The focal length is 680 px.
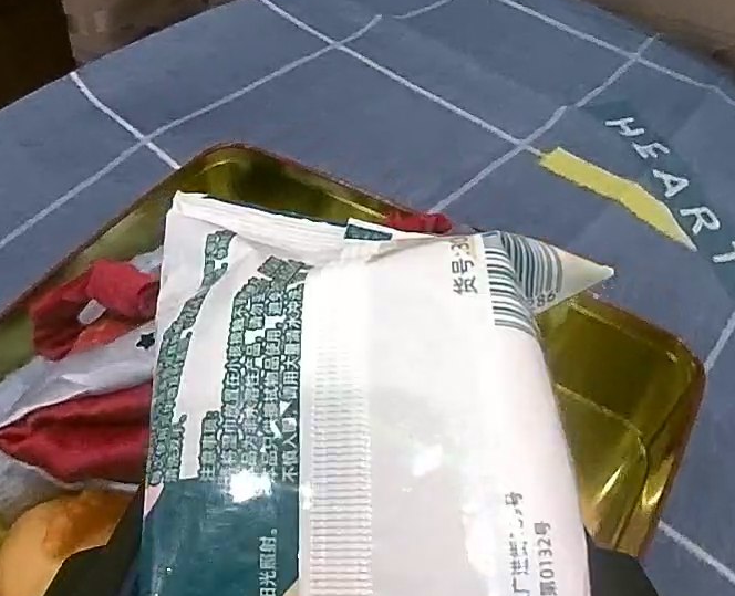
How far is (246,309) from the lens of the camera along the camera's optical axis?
0.106 meters

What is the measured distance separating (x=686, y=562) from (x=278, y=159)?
0.603 ft

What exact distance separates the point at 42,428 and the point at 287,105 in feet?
0.768

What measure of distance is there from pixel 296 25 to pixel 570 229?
0.671 ft

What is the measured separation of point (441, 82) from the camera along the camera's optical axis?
34.2 centimetres

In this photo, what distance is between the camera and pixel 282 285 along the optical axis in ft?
0.352

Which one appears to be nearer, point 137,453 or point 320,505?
point 320,505

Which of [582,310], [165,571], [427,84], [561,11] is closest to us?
[165,571]

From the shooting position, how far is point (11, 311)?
0.178 m

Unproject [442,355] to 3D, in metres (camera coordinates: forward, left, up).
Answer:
(0.097, -0.011, -0.008)

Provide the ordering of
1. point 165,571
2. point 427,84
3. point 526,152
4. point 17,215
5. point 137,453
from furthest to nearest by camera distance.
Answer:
point 427,84
point 526,152
point 17,215
point 137,453
point 165,571

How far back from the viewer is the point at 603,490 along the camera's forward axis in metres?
0.197

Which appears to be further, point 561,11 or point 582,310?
point 561,11

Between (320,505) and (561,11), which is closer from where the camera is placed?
(320,505)

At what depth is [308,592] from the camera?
3.21 inches

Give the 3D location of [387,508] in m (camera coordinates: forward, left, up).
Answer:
(0.086, -0.003, -0.027)

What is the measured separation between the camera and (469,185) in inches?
11.42

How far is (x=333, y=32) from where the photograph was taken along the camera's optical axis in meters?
0.370

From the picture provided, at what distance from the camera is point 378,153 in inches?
11.93

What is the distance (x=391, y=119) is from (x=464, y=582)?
268 mm

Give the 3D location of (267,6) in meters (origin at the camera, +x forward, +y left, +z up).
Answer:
(0.379, 0.059, 0.175)

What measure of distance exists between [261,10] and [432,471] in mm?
355

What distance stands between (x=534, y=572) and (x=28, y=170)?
0.949ft
